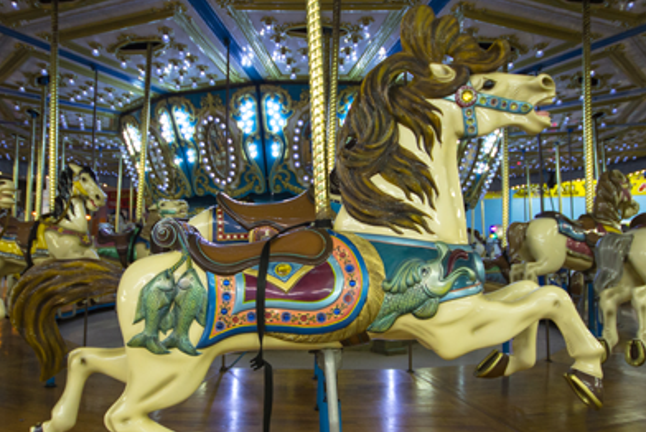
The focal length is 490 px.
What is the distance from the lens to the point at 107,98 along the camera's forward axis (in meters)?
9.29

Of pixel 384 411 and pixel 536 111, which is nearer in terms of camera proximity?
pixel 536 111

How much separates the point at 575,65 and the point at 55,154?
763 cm

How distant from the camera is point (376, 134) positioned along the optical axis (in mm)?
1831

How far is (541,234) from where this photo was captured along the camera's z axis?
5.07 m

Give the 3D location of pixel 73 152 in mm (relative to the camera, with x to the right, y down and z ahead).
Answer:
(-7961, -1990, 15339)

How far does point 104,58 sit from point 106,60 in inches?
2.5

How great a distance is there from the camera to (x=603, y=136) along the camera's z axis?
13.0 metres

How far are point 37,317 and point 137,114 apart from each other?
8833mm

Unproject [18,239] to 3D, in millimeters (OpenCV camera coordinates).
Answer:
(-3312, 263, 5134)

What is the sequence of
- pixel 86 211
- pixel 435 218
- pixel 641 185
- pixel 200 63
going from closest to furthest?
pixel 435 218, pixel 86 211, pixel 200 63, pixel 641 185

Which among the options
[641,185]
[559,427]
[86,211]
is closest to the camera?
[559,427]

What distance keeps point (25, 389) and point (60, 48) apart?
542 cm

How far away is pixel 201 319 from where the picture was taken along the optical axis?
156 centimetres

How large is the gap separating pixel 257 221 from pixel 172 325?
0.90m

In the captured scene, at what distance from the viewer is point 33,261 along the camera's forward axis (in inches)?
191

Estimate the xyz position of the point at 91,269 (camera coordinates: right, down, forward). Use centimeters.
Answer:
(-86, 20, 176)

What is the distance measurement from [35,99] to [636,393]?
10058mm

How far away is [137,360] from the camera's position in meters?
1.58

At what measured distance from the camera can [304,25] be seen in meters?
6.89

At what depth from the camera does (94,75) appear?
8.06m

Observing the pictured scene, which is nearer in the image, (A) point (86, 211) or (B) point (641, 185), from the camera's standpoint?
(A) point (86, 211)

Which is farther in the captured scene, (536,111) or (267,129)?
(267,129)
